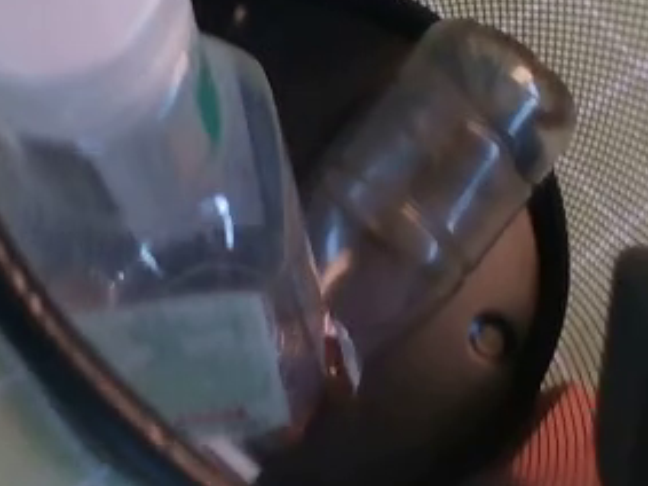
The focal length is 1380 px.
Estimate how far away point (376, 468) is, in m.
0.404
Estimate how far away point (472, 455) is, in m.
0.408
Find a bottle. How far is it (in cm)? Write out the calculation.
Pixel: (417, 191)
Edge pixels: (328, 303), (528, 50)
Apparent span = √((528 − 328)² + (303 − 50)²) = 323 px
Real span ≈ 9.9 cm
Distance from the camera = focal length × real span / apparent span = 1380 × 9.9 / 323 = 42.3 cm
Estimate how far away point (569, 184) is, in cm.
46.4
